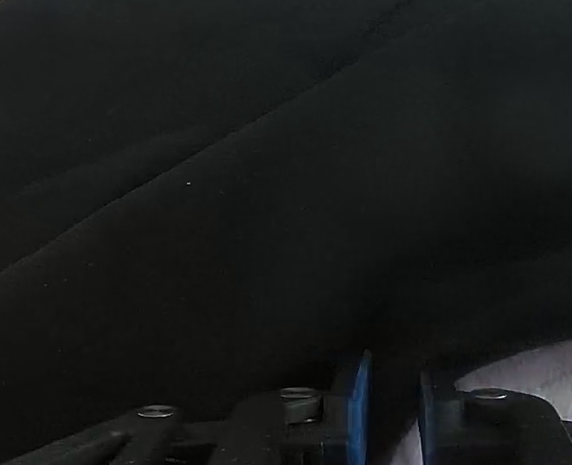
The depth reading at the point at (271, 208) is 16 centimeters.
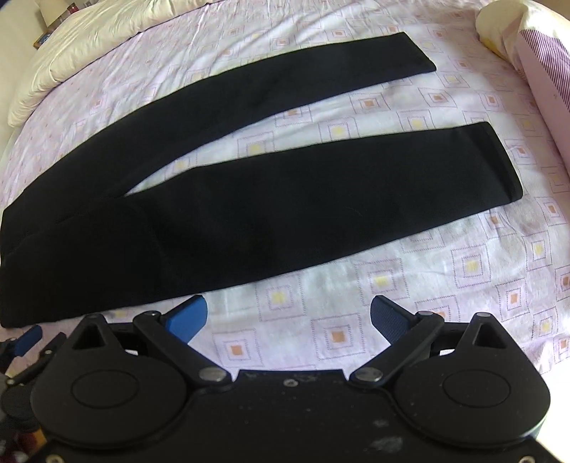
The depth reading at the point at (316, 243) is 21 centimeters.
